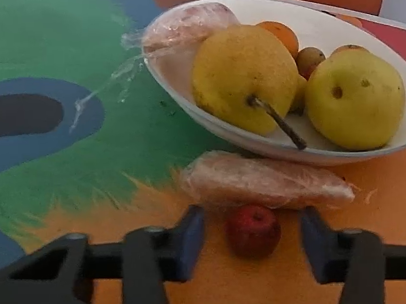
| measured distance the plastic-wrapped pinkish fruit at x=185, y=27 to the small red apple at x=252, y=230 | 4.6 in |
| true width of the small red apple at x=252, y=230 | 1.0 in |
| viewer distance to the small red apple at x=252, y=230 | 5.9 in |
